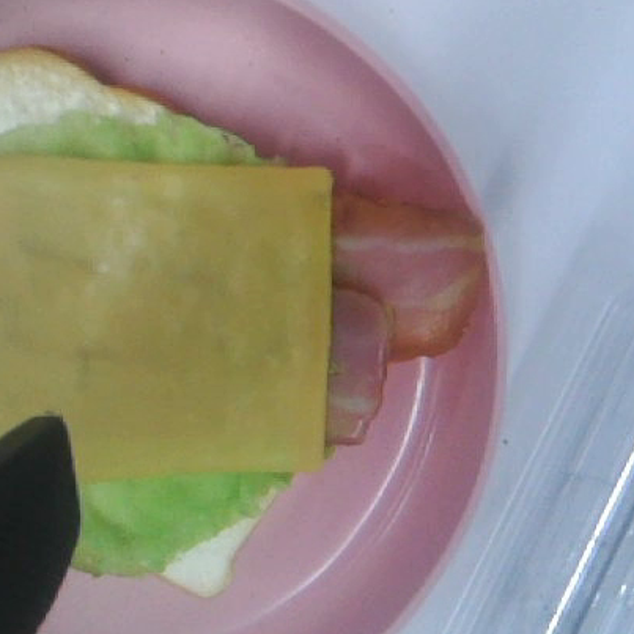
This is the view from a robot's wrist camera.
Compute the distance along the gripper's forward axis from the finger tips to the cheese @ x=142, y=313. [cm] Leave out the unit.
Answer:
7.1
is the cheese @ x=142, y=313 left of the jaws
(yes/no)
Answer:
yes
